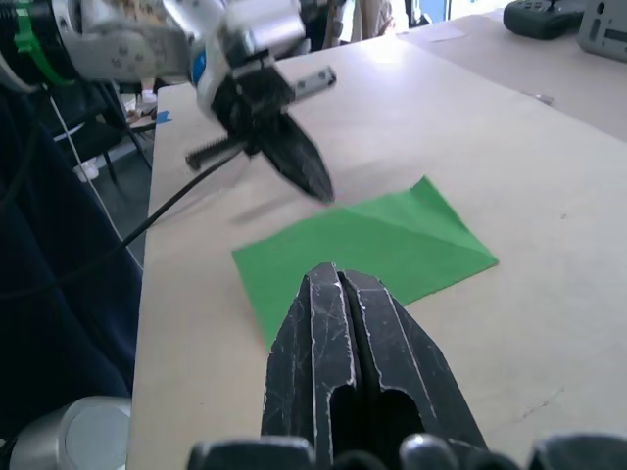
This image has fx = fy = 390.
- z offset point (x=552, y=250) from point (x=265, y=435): 7 inches.
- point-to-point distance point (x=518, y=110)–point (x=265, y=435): 17 inches.
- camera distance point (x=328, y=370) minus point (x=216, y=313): -7 inches.
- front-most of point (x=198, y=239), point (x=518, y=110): Point (x=198, y=239).
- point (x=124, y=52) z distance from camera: 11 inches.
